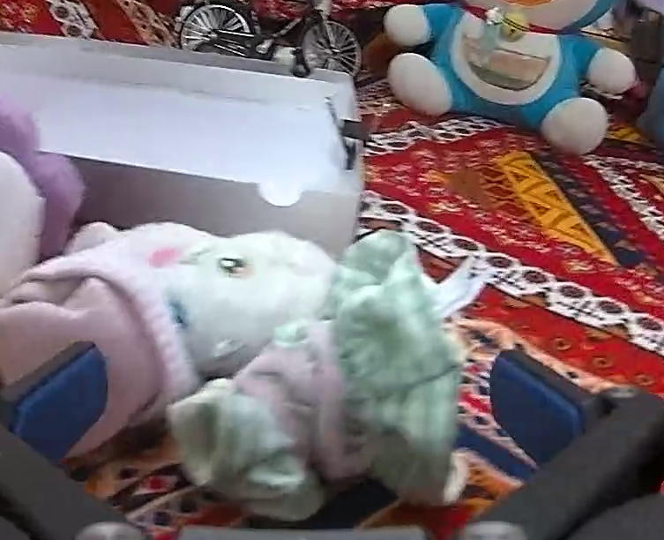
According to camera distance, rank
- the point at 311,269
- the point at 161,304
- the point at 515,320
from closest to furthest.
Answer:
the point at 161,304 → the point at 311,269 → the point at 515,320

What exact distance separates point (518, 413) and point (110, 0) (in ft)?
1.945

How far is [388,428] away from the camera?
168mm

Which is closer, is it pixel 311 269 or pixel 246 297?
pixel 246 297

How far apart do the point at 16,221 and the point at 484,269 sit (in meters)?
0.227

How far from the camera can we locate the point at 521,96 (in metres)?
0.538

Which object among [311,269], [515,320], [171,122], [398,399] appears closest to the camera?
[398,399]

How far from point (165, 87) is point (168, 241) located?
11.53 inches

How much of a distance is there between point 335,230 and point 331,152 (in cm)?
13.2

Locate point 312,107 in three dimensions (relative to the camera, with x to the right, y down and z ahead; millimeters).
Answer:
(-15, -125, 495)

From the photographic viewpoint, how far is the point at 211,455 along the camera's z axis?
0.565ft

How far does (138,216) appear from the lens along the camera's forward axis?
0.991ft

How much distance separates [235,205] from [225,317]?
0.098 meters

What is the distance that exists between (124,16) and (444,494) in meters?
0.565

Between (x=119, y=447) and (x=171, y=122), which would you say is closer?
(x=119, y=447)

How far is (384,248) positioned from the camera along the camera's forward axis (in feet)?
0.606

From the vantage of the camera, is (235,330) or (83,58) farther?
(83,58)

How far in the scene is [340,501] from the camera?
0.631ft

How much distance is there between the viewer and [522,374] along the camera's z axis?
0.119 m

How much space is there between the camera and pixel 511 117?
55.5cm

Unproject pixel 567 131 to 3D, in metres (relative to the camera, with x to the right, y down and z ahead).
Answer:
(0.199, -0.113, 0.518)

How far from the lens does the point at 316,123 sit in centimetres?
47.0

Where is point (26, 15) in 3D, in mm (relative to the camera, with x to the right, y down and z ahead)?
(-293, -238, 546)
